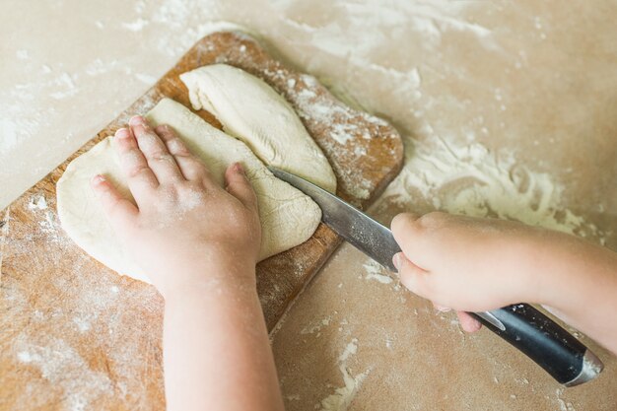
Can I get the width of the raw dough seen at [217, 154]? Tell me briefly.
=> The raw dough seen at [217, 154]: about 13.0cm.
How long is the knife seen at [496, 320] please? Tell me briefly.
=> Somewhere around 24.7cm.
Pick the farther one: the knife seen at [496, 320] or the raw dough seen at [217, 154]. Answer in a sentence.
=> The raw dough is deeper.
I need the actual distance from the knife seen at [496, 320] to the raw dough seen at [217, 154], not the on-screen one. Tell me briefly.
=> Close to 23.3cm.
